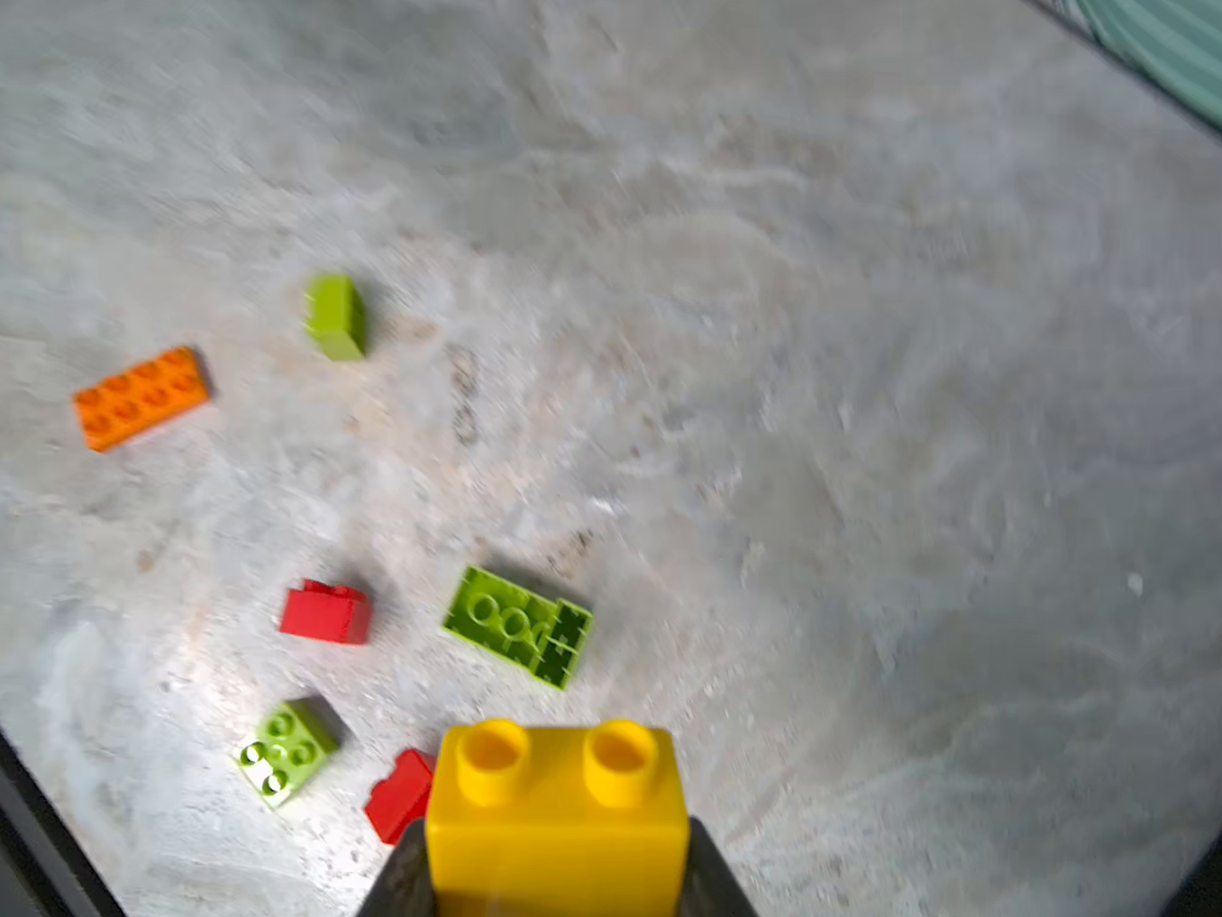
- Towing the yellow brick near column 555, row 813 and the lime green plastic brick near column 531, row 629 away from the lens together, is the lime green plastic brick near column 531, row 629 the trailing one?
- No.
- Towing the lime green plastic brick near column 531, row 629 and the yellow brick near column 555, row 813 away from the lens together, is the yellow brick near column 555, row 813 the trailing one?
- Yes.
